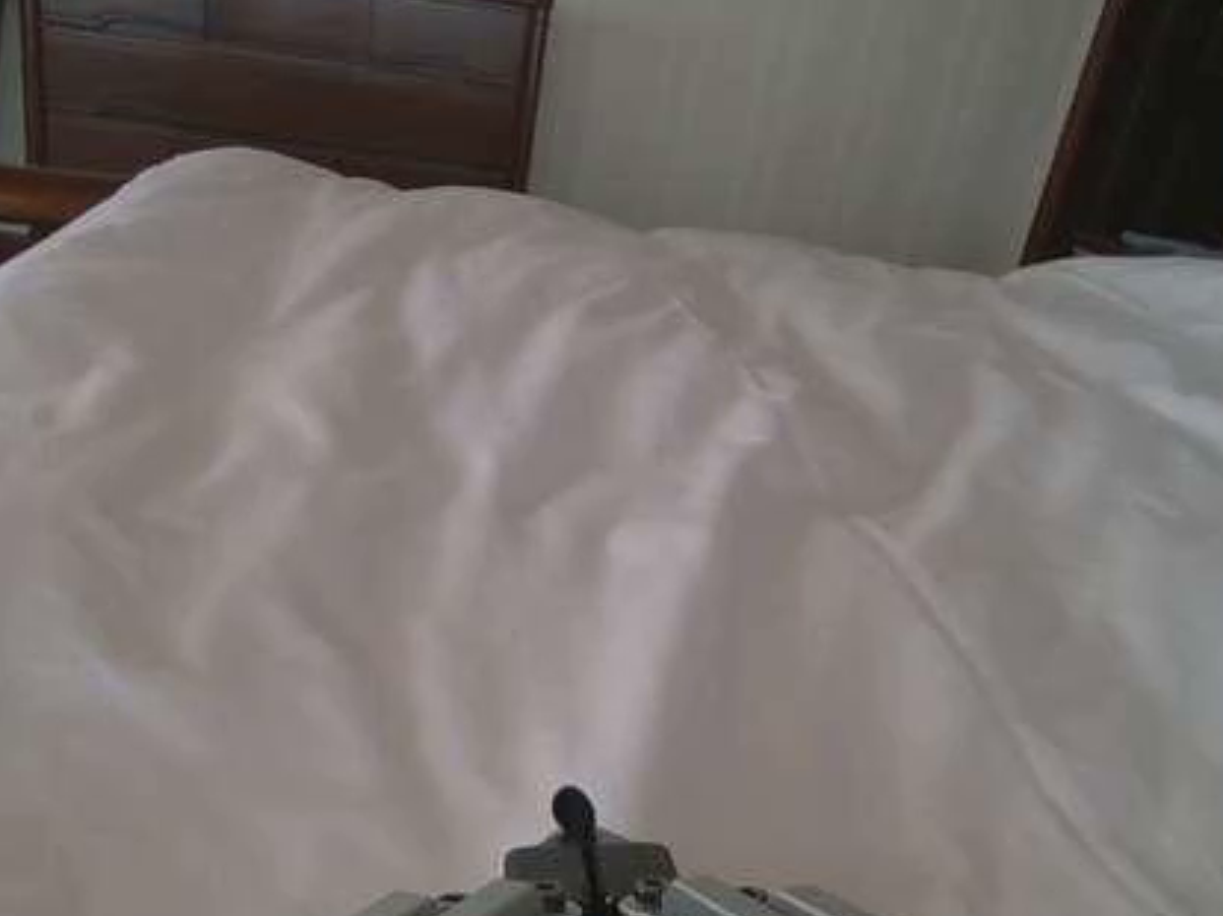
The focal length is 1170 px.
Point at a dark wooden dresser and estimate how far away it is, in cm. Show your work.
Position in the image: (178, 36)
Edges: (24, 35), (539, 85)
Span in pixels = √((539 - 24)² + (85 - 35)²) = 517 px
Physical span ≈ 113.2 cm
Distance from the camera = focal length × physical span / span in pixels = 1170 × 113.2 / 517 = 256.2 cm
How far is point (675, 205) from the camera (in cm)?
329.4
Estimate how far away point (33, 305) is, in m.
0.625
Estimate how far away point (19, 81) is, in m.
2.820
